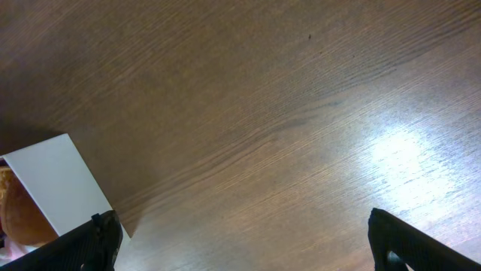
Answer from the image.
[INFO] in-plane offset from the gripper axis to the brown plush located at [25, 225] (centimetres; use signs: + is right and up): (-26.9, -15.9)
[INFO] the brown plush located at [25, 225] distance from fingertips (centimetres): 34.9
